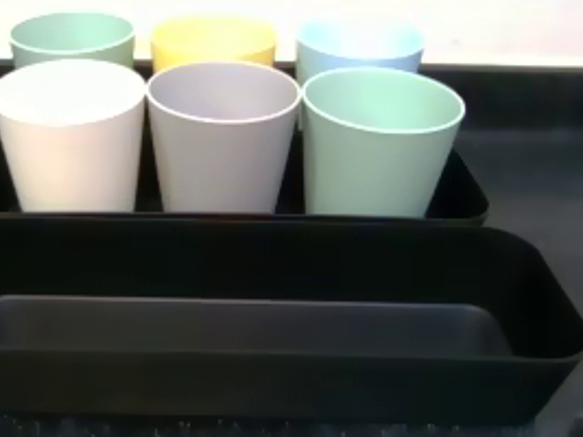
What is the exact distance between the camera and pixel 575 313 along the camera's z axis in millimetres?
290

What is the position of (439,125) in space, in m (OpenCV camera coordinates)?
(0.065, -0.042, 0.331)

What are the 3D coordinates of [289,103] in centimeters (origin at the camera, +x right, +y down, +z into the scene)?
(-0.2, -5.8, 36.2)

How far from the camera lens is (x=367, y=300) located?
0.35 metres

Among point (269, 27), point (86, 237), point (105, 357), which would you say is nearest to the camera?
point (105, 357)

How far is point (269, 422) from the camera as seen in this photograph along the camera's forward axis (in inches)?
11.27

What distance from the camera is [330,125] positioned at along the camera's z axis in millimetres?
334

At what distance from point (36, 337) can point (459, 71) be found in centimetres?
35.3

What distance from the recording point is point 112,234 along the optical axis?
0.32 metres

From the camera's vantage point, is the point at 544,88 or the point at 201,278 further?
the point at 544,88

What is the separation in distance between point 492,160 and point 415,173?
0.17m

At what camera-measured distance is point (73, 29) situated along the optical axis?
42.2 centimetres

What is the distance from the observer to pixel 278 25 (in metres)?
0.50

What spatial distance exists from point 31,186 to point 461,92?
0.33 metres

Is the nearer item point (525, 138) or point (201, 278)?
point (201, 278)

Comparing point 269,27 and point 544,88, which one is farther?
point 544,88

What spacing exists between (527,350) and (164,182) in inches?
7.22

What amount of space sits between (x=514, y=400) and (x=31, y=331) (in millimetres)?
208

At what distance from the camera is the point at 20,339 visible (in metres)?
0.31

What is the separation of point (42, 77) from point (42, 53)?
28 mm

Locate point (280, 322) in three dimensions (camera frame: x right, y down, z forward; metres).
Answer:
(-0.006, 0.049, 0.337)

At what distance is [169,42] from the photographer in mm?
428

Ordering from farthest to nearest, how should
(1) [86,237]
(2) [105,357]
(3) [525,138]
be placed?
1. (3) [525,138]
2. (1) [86,237]
3. (2) [105,357]
